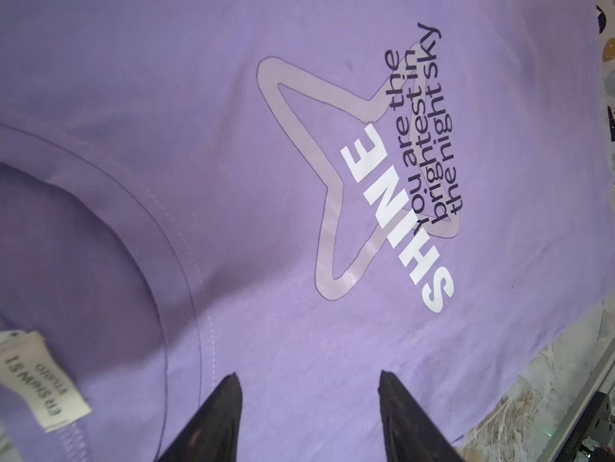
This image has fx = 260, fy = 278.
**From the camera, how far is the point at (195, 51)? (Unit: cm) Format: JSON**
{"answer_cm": 12.9}

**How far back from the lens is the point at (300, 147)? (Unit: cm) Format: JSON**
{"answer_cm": 15.3}

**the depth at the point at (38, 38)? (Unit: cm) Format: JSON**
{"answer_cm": 10.6}

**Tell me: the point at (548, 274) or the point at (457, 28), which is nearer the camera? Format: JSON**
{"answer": "point at (457, 28)"}

